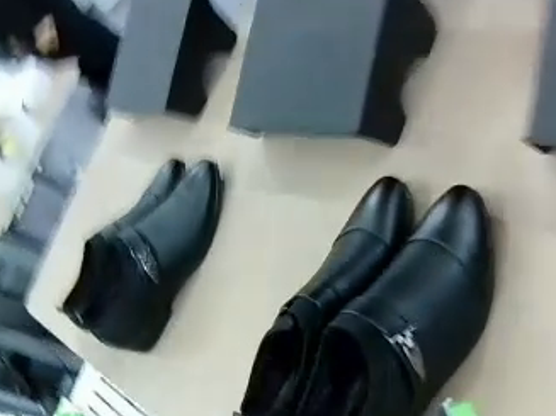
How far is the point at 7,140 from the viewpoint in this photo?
1.922 metres

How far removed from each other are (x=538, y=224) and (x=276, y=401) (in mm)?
264

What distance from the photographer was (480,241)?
0.489m

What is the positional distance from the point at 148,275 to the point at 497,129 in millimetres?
431

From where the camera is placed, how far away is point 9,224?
1.769 meters

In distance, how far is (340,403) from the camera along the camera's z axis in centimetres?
45.1

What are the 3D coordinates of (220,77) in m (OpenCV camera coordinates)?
(-0.088, -0.204, 0.937)

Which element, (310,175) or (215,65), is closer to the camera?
(310,175)

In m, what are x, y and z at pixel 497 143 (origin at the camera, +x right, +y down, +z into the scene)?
(0.205, -0.063, 0.551)

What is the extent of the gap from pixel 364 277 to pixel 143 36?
64.1 centimetres

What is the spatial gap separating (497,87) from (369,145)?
0.504 ft

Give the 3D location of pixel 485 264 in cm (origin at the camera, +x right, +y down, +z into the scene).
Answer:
(17.1, 4.4, 48.7)

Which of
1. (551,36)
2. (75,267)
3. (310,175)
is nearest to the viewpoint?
(551,36)

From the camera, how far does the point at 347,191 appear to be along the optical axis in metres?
0.653

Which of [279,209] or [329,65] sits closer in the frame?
[329,65]

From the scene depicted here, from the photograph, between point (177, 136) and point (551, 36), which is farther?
point (177, 136)

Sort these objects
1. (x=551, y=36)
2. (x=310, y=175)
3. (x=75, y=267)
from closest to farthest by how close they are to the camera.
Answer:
(x=551, y=36)
(x=310, y=175)
(x=75, y=267)

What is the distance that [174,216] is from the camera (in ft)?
2.513

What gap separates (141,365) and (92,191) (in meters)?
0.428

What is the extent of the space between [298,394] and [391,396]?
0.268 feet

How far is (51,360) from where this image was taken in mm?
1963

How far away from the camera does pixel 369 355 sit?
44.1 centimetres

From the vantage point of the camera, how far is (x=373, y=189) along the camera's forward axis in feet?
1.885
